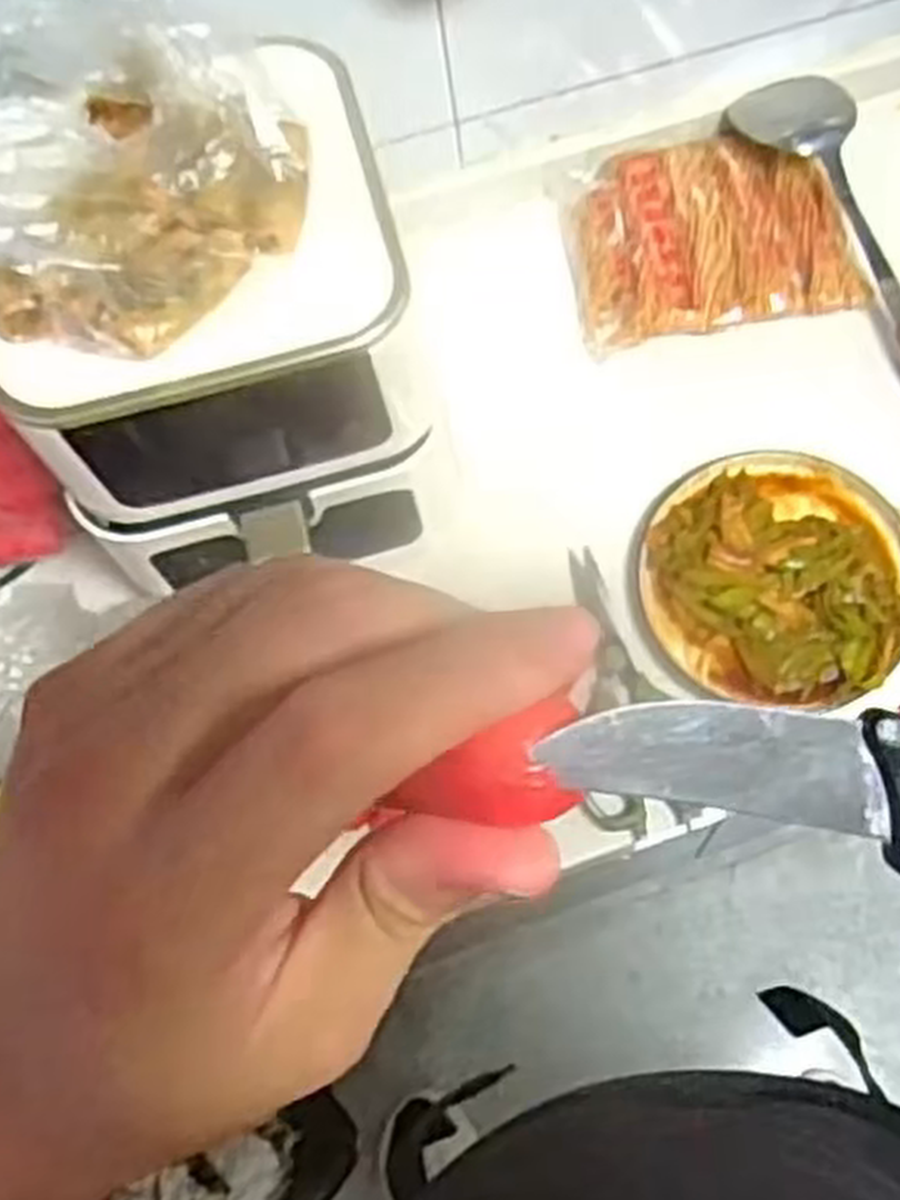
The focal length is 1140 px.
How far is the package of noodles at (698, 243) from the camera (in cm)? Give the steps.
Opposite edges: (569, 264), (841, 215)
Actual size ~ 23.0 cm
Size in the image = sqrt((841 - 569)**2 + (264 - 215)**2) = 276 px
Distance from the camera = focal length * actual size / size in the image = 1140 * 23.0 / 276 = 95.0 cm
